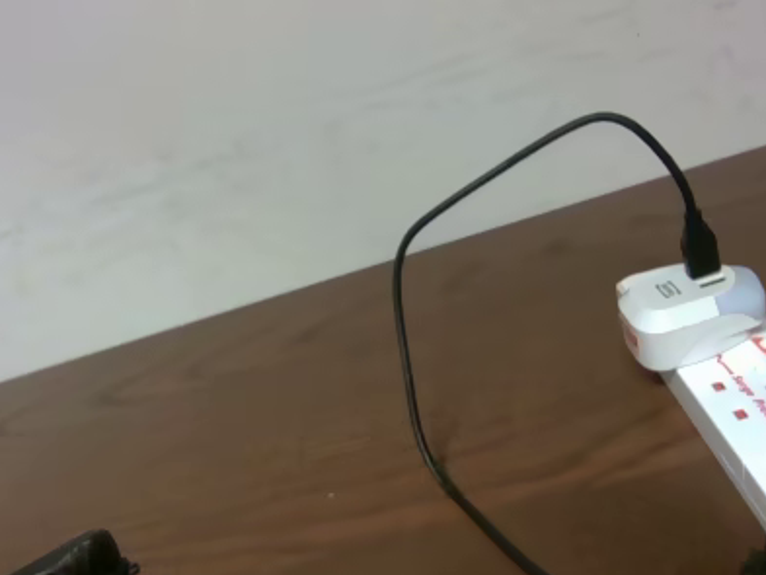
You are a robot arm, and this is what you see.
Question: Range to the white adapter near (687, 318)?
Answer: 0.316 meters

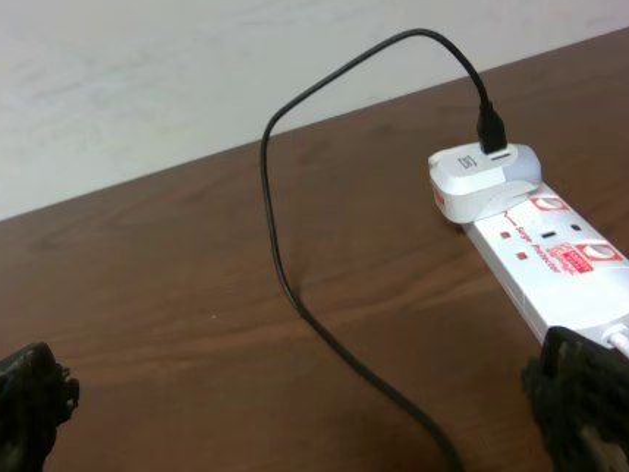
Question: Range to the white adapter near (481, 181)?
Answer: 0.316 meters

